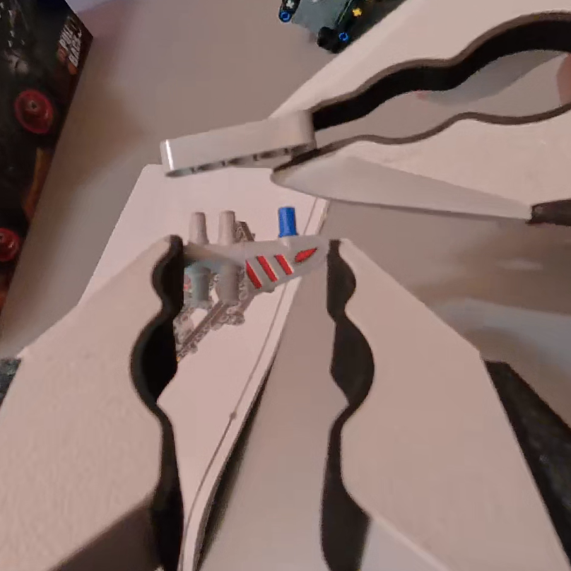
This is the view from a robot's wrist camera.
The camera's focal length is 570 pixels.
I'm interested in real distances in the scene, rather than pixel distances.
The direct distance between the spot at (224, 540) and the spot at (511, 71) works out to 19 cm.
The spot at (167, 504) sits 7 cm from the camera.
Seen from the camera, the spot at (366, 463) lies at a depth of 8 cm.
